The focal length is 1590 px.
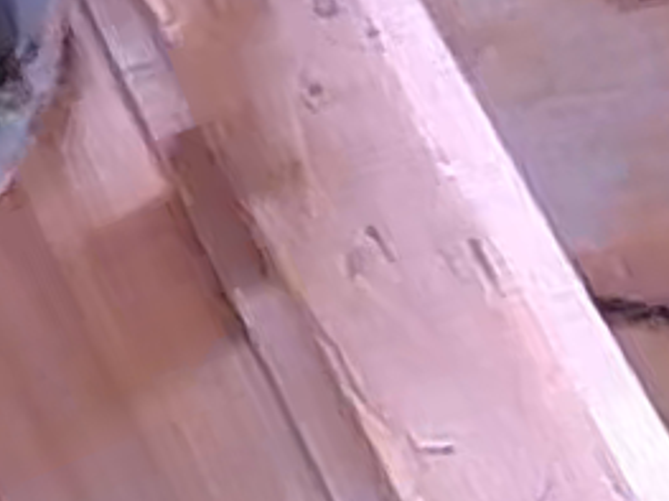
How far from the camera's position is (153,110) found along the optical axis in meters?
0.44

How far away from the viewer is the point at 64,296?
42.5cm

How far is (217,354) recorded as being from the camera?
1.387ft

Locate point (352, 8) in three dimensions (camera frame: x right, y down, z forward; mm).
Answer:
(5, -66, 437)

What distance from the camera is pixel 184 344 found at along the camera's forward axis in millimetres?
423

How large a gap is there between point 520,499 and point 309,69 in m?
0.12

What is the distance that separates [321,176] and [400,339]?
0.156 ft

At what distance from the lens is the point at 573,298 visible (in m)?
0.43

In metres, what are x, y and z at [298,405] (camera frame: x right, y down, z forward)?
(-0.010, 0.040, 0.420)

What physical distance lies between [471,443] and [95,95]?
0.456 feet

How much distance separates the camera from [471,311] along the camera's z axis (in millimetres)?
417

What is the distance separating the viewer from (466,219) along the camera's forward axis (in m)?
0.42

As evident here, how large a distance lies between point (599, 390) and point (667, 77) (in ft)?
1.89

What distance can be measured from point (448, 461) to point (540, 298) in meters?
0.05

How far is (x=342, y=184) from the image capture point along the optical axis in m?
0.42

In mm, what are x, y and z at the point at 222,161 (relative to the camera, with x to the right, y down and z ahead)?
(-30, -24, 424)

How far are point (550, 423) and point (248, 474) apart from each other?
7.8cm

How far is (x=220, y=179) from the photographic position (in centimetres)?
43.3
